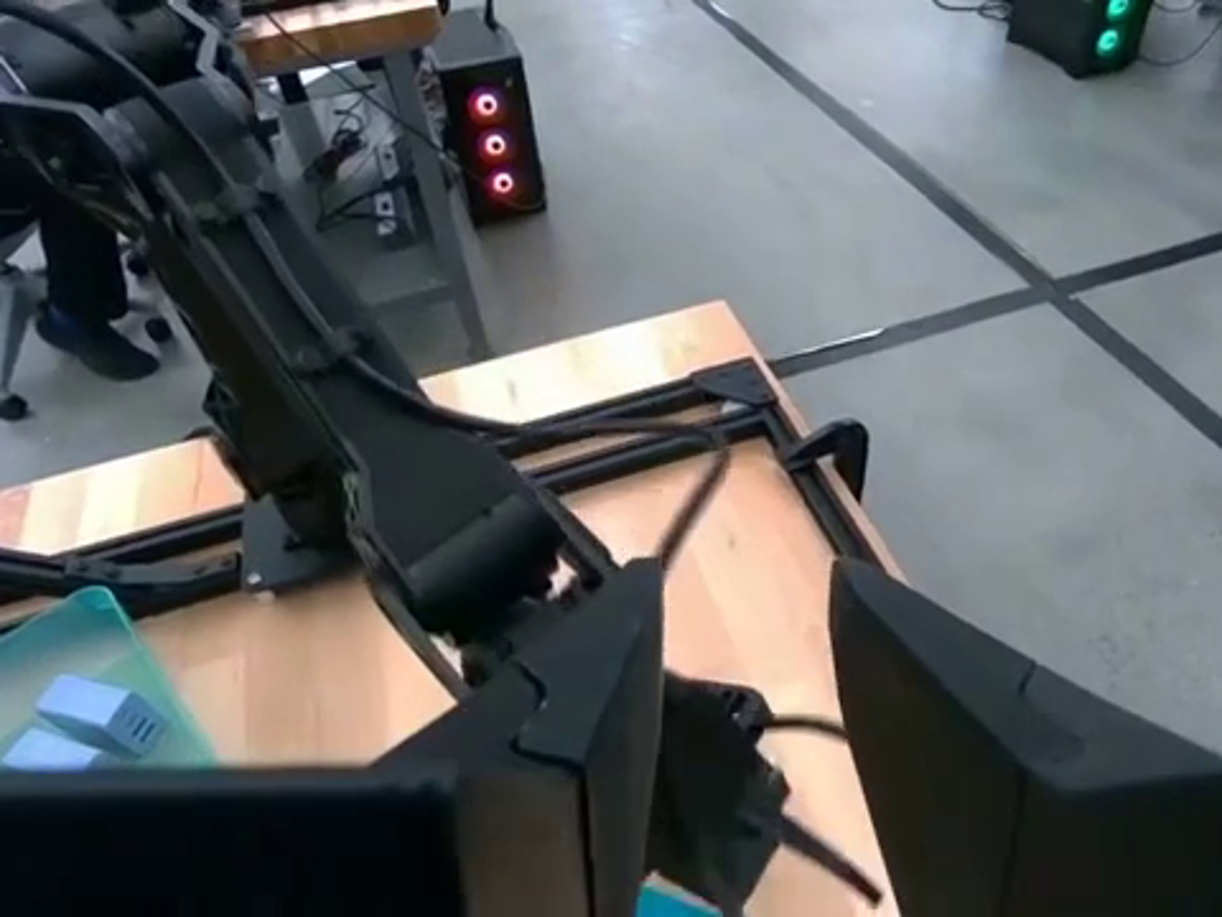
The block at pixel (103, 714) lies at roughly 51.7 centimeters from the camera.
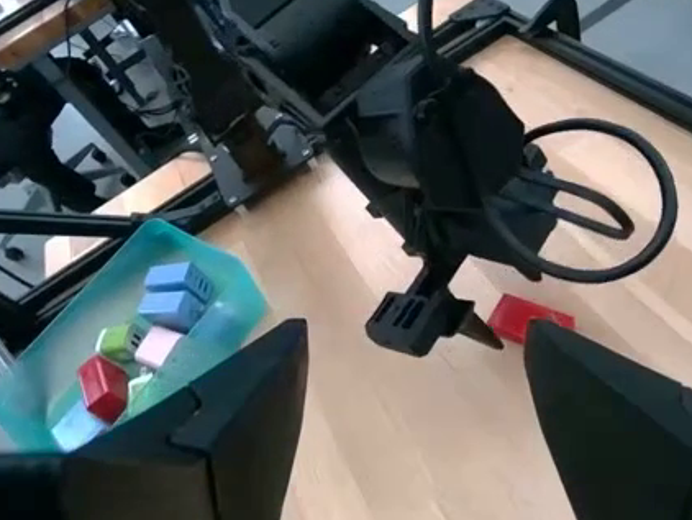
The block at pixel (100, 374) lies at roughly 52.4 centimeters from the camera.
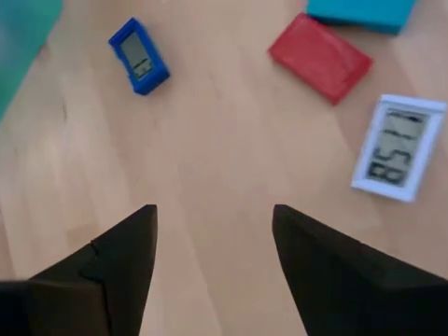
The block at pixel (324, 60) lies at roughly 20.4 centimeters from the camera.
